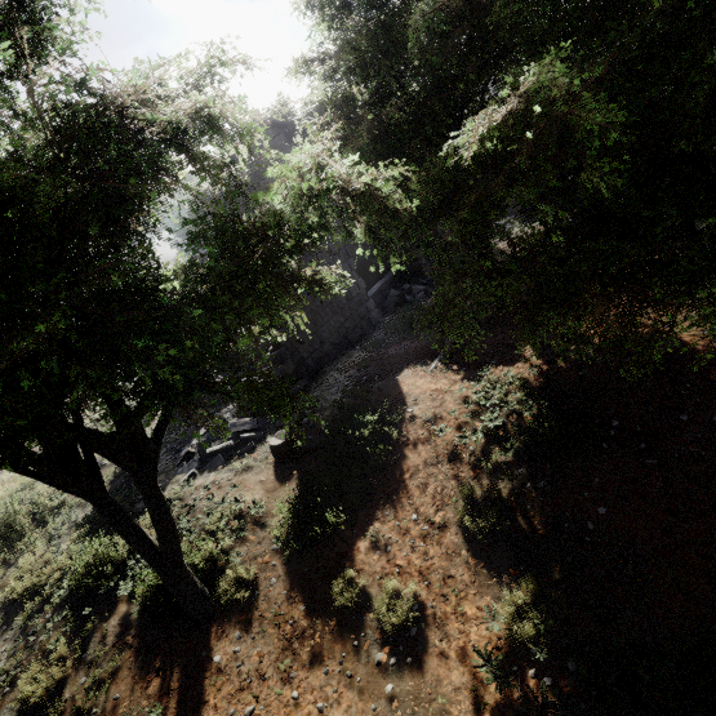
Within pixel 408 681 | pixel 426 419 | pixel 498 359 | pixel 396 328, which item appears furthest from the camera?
pixel 396 328

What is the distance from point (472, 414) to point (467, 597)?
3483 millimetres

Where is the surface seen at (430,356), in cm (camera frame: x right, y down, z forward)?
(192, 0, 1095)

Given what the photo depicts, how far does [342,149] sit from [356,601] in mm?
8028

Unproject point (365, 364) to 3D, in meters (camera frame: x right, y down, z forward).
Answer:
(0.22, 0.21, 11.45)

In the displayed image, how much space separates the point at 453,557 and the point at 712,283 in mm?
4865

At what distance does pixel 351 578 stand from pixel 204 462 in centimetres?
569

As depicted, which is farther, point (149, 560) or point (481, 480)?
point (481, 480)

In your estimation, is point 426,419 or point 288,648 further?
point 426,419

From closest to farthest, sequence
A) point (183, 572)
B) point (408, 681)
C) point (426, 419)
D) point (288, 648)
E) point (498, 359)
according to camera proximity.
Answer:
point (408, 681) < point (288, 648) < point (183, 572) < point (426, 419) < point (498, 359)

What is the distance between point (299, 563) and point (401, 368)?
18.0 ft

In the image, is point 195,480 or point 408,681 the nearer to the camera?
point 408,681

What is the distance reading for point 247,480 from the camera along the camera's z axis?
918 cm

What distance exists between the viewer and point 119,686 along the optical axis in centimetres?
618

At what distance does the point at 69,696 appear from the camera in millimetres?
6271

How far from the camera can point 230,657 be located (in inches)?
238

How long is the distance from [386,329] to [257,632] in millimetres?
9107

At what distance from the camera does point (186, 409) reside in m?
4.01

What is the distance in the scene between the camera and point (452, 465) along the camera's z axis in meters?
7.61

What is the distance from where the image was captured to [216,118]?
377cm

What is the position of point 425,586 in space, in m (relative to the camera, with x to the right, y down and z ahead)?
(1.00, 3.43, 6.06)

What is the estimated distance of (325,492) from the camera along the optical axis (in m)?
7.43

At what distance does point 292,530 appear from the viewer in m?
7.22
